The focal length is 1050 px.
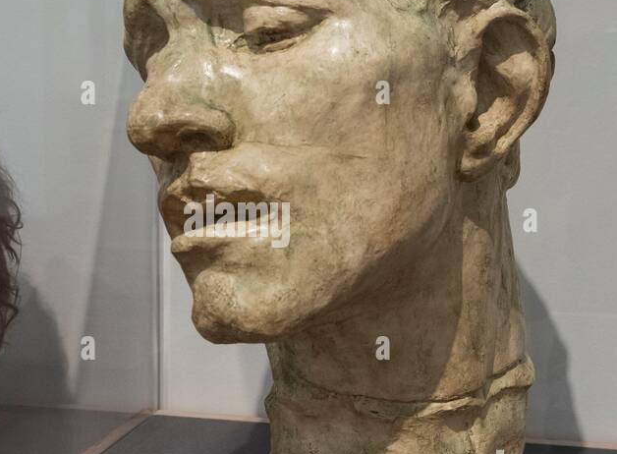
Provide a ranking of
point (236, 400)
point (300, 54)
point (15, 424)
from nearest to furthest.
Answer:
point (300, 54), point (15, 424), point (236, 400)

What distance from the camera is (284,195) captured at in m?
1.79

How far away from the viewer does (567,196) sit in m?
3.23

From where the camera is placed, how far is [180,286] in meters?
3.50

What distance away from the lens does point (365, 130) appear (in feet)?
5.98

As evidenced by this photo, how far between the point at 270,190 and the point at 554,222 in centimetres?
167

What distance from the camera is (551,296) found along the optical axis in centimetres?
329

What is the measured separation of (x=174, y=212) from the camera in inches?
73.5

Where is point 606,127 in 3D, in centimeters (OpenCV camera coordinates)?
(87, -29, 317)

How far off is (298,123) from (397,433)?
0.69 m

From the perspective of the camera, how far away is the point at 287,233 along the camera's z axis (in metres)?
1.81

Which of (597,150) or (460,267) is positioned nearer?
(460,267)

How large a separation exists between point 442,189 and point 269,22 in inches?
17.2

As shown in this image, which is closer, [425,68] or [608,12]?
[425,68]

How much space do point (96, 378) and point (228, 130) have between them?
1.74 metres

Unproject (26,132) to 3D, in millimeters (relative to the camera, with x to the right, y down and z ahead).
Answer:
(-794, -267, 2926)

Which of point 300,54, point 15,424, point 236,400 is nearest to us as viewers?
point 300,54

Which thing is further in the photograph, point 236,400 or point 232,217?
point 236,400

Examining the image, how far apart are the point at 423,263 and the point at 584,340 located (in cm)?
141

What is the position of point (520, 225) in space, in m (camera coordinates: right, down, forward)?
(0.64, 0.00, 3.26)

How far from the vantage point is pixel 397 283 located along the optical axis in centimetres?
204

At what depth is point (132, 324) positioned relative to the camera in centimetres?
348

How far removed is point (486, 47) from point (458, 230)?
356mm
